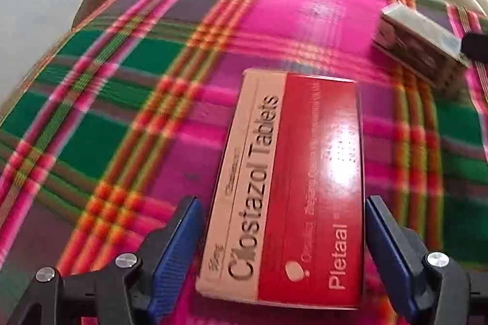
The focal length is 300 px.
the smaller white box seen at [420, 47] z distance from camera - 17.5 centimeters.
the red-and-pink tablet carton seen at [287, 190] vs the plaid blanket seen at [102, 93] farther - The plaid blanket.
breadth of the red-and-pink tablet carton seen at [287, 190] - 5.7 centimeters.
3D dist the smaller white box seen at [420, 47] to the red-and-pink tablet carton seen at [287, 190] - 13.3 centimeters.
